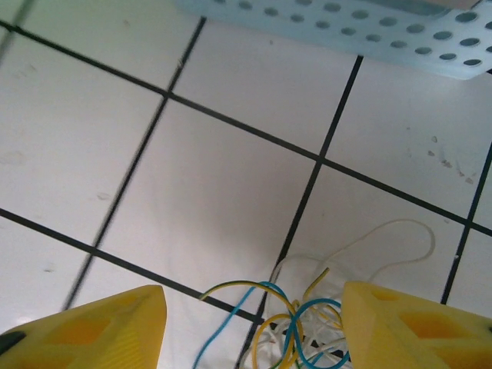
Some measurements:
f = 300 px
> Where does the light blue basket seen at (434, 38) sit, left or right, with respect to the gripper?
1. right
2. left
1.
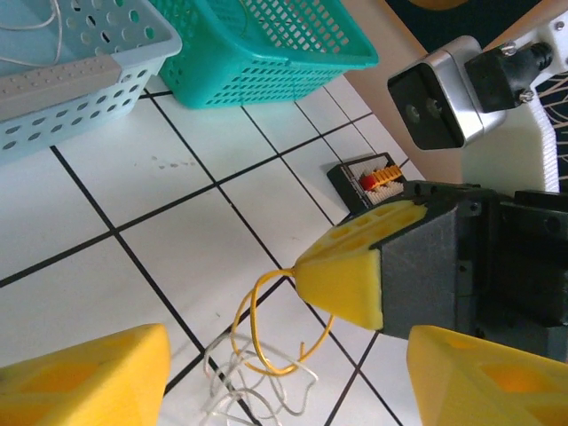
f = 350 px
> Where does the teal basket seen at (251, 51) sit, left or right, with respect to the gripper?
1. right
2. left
2.
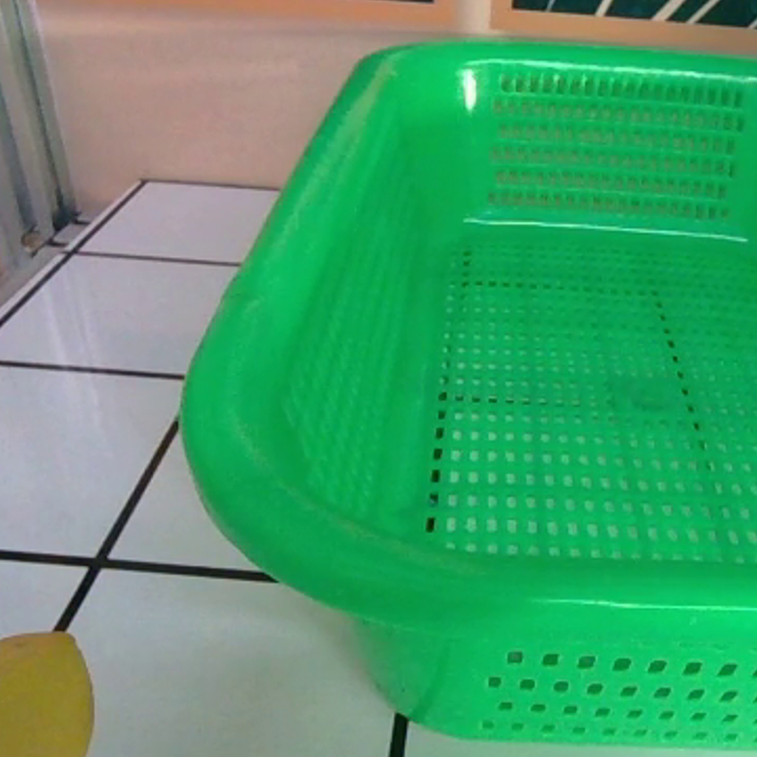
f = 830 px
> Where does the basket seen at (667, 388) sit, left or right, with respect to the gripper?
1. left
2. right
2.
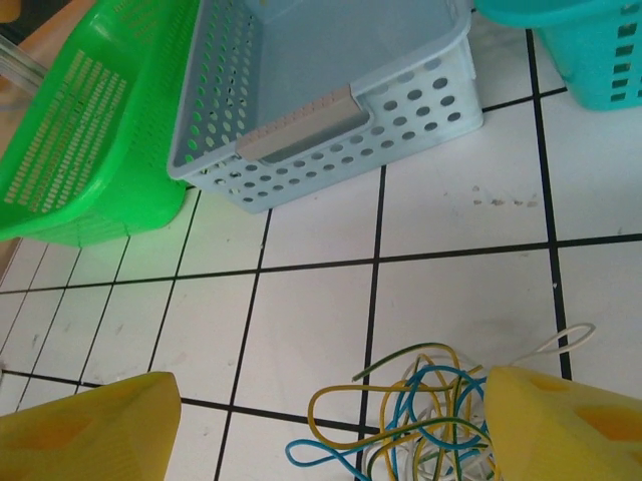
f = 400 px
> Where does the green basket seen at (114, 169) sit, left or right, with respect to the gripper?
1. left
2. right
1.
